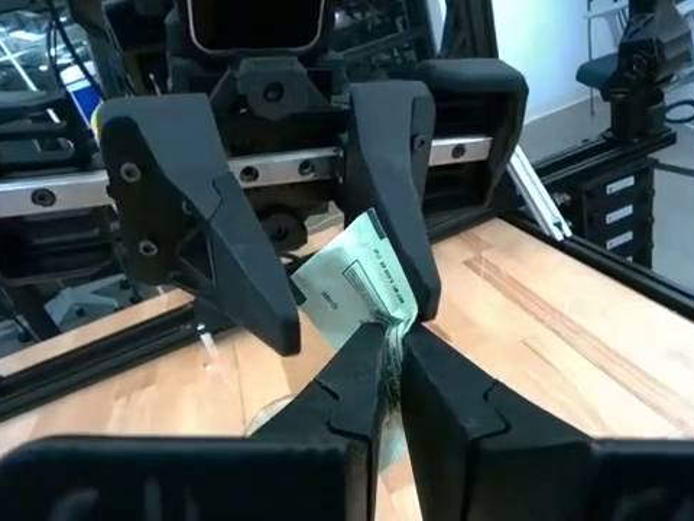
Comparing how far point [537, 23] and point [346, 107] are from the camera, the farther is point [537, 23].
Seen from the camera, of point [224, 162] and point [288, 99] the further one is point [288, 99].
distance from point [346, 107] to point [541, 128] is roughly 3.309 meters
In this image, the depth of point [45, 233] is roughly 0.156 meters.
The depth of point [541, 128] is 3.101 meters.
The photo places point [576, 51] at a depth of 2.994 meters.
